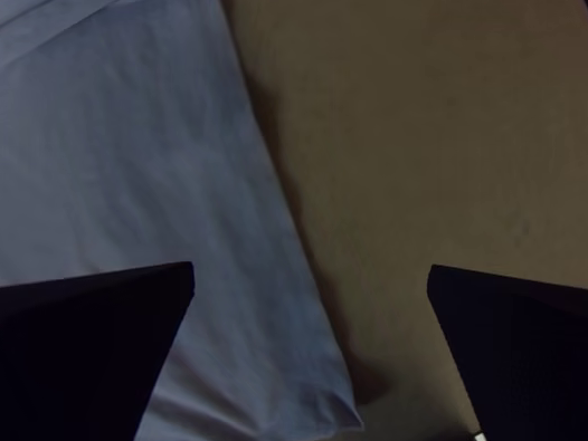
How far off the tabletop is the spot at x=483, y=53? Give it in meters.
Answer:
Its height is 0.000 metres.
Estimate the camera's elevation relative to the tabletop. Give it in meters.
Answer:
It's 0.224 metres up.
